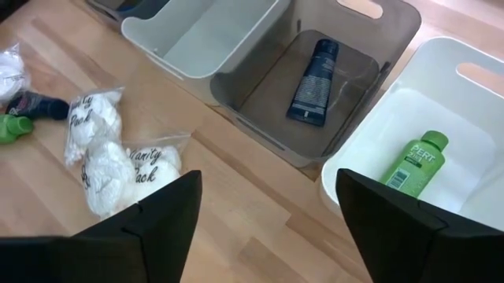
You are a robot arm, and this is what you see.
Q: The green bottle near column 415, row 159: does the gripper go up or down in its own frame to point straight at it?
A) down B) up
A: A
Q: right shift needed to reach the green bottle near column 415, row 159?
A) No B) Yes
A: B
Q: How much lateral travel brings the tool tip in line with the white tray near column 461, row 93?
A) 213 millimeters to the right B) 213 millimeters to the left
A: A
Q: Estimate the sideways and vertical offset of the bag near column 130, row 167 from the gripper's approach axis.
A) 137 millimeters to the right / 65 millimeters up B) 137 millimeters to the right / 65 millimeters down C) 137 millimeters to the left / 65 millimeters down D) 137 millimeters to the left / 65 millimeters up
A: C
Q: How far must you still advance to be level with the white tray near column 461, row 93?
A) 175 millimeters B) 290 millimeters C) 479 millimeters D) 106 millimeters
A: A
